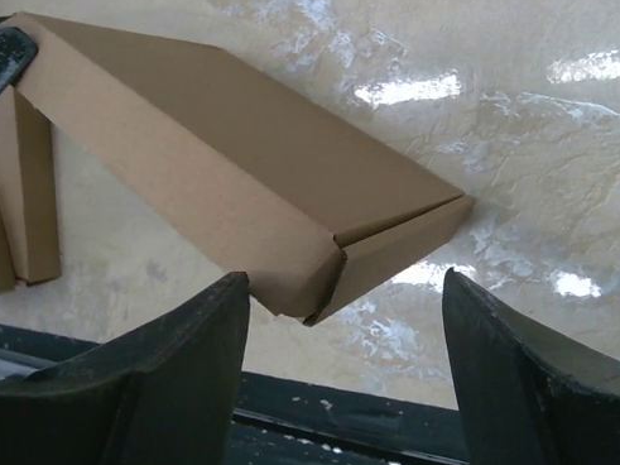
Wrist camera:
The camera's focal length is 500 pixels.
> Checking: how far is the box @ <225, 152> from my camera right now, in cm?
Depth: 17.4 centimetres.
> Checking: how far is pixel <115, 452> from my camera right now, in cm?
Depth: 6.7 centimetres.
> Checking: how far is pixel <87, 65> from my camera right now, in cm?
Depth: 20.5 centimetres.
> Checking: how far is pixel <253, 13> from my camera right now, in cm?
Depth: 32.1 centimetres.
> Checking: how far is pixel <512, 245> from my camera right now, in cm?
Depth: 25.1 centimetres.
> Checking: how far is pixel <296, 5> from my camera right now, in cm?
Depth: 30.2 centimetres.
